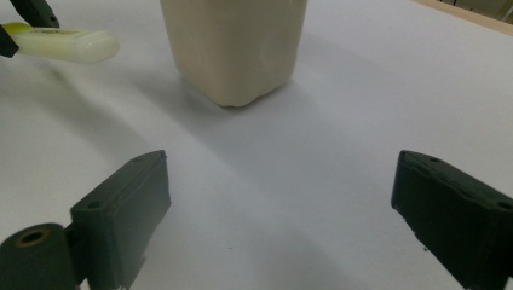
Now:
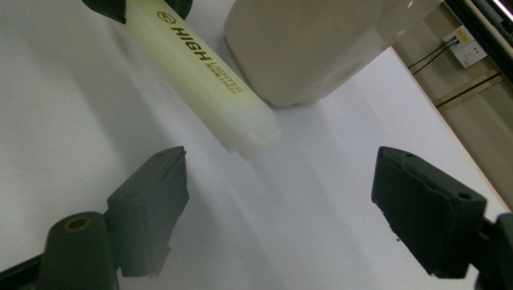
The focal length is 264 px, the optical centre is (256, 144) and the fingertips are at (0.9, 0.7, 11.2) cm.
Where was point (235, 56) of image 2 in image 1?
[195, 86]
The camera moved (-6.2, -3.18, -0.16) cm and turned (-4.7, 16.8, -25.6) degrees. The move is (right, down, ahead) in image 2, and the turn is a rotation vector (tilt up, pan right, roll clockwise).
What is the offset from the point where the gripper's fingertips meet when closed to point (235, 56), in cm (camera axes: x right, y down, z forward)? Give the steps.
Same point in image 1: (195, 86)
Lens distortion: small
Corrected for the turn = (195, 86) rotated by (4.7, -16.8, 25.6) degrees = (147, 14)
Disparity in x = 147 - 235 = -88 px
Pixels from centre = 147 - 256 = -109 px
Depth = (focal length * move right - pixels from centre * move ahead) / disparity = (264 * (-6.2) - (-109) * (-0.16)) / (-88) = (-1636.8 - 17.44) / (-88) = -1654.24 / (-88) = 18.8 cm
Right of the camera = (x - centre x) * depth / focal length = (235 - 256) * 18.8 / 264 = -1.5 cm
Down from the camera = (y - centre y) * depth / focal length = (56 - 144) * 18.8 / 264 = -6.3 cm
From the fingertips = (right, down, depth) - fingertips = (-1.5, -6.3, 18.8) - (0.9, 0.7, 11.2) = (-2.4, -7.0, 7.6) cm
Would the fingertips close on that exact spot? no
